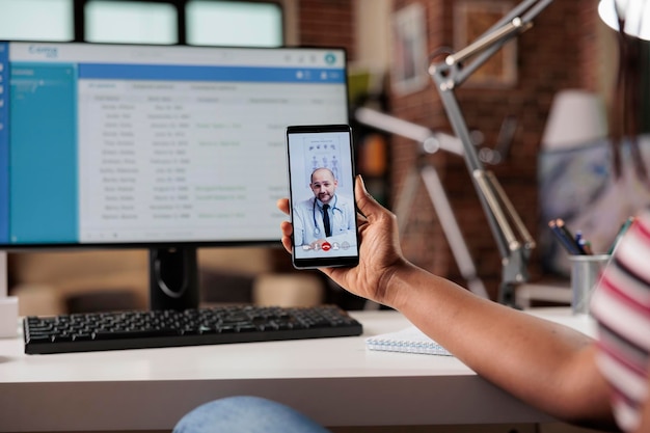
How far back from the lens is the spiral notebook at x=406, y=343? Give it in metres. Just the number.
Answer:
1.40
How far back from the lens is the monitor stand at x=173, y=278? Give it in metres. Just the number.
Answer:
1.74
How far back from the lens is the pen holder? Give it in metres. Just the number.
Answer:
1.74
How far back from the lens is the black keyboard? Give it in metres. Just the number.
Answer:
1.47
